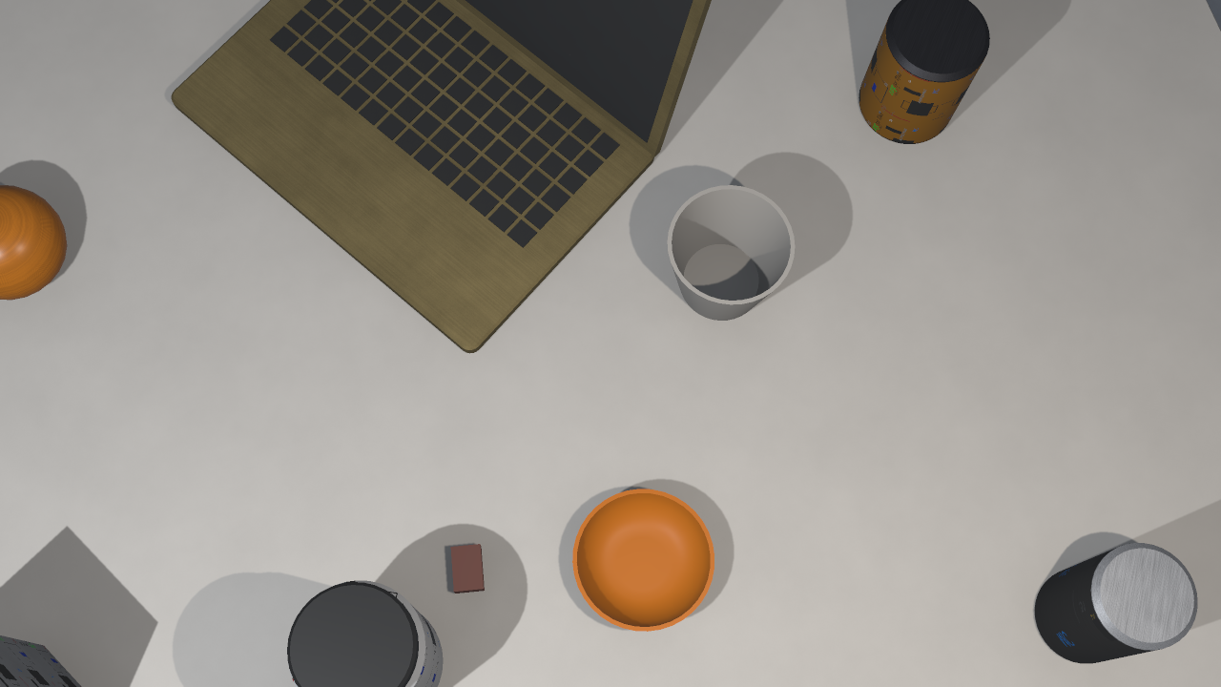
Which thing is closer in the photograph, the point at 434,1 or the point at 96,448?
the point at 96,448

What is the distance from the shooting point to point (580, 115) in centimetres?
106.7

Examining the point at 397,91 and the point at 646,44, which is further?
the point at 397,91

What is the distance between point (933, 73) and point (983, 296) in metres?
0.176

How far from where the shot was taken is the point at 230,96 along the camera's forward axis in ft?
3.502

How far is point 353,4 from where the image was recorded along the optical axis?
1.092 meters

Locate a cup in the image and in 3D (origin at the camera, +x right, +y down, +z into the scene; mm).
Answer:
(729, 250), at (89, -70, 1047)

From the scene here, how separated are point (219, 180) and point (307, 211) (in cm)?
7.7

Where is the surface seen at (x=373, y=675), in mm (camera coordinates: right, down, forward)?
(-140, 196, 822)

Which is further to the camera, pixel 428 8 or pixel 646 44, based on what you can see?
pixel 428 8

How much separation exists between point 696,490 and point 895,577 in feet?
0.498

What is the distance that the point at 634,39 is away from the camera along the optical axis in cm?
97.8

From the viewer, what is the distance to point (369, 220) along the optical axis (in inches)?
40.93

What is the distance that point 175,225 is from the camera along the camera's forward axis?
1.048 metres

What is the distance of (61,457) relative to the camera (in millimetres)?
995

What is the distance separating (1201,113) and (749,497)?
18.75 inches

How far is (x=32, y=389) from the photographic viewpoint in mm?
1009

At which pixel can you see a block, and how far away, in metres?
[467,569], 0.966 metres

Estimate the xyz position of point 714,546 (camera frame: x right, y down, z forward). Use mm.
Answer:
(74, 143, 985)
